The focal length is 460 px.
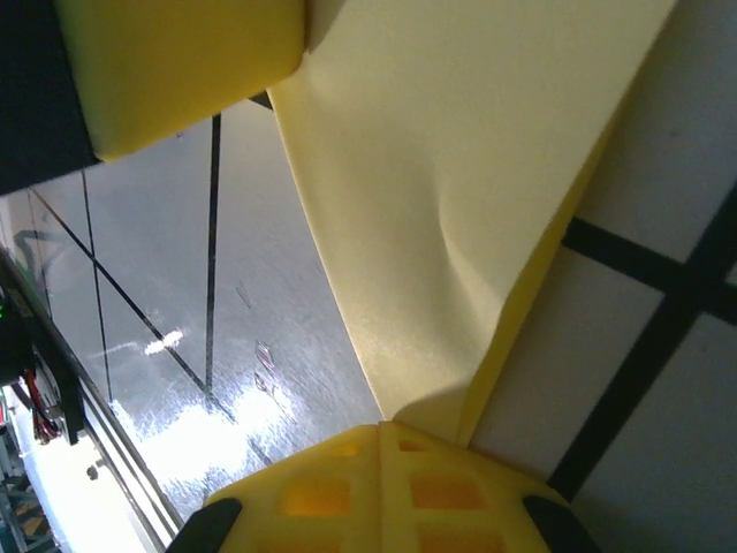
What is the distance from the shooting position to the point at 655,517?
60 millimetres

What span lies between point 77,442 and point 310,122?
357 mm

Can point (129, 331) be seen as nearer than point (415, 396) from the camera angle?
No

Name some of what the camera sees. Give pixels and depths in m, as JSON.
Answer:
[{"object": "sheet", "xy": [461, 173], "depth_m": 0.066}]

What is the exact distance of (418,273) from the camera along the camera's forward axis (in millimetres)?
75

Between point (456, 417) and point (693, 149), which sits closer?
point (693, 149)

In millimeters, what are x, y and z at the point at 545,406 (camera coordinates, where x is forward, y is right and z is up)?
(67, 26, -19)

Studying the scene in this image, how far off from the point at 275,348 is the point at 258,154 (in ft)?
0.156

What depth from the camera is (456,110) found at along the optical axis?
0.209 feet

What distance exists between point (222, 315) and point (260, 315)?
0.021m

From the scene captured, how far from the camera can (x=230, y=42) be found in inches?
2.69

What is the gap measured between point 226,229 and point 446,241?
0.068 metres

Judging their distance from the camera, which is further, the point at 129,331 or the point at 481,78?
the point at 129,331

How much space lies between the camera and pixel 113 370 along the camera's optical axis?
232 mm

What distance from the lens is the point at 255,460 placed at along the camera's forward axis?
0.142 meters

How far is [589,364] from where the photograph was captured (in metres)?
0.061

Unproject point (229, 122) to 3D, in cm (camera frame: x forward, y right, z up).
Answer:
(10.5, -3.2, 3.7)

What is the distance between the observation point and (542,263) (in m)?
0.062
